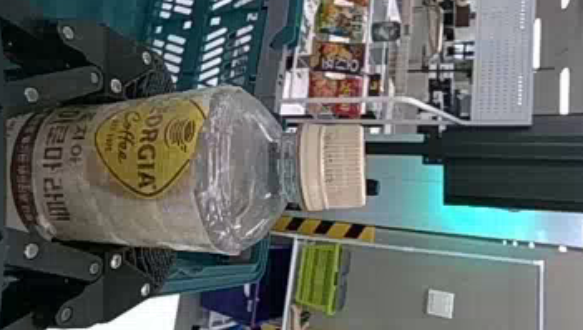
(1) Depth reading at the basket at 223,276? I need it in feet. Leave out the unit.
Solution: 1.0
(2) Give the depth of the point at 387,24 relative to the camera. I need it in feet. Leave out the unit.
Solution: 4.1
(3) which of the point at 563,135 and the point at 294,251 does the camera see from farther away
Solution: point at 294,251
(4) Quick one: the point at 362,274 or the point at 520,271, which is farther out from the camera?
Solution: point at 362,274
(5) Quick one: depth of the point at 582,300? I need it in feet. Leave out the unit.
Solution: 5.1
